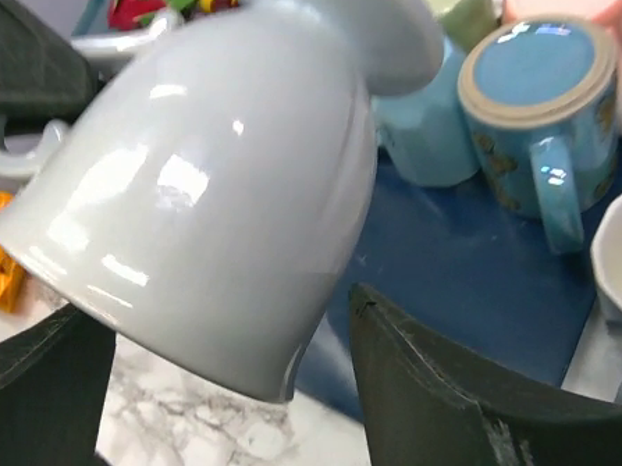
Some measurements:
**Question:** Rejecting the object shown lower in the frame, which of the handle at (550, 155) or the mug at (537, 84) would be chosen?
(A) the handle (B) the mug
**Answer:** B

**Question:** Rotate the picture 90 degrees anticlockwise: which edge, bottom or top, is the mug now closer to?
(A) top (B) bottom
**Answer:** A

**Question:** Which of the mug or the handle would leave less free room in a box after being packed?
(A) the handle (B) the mug
**Answer:** B

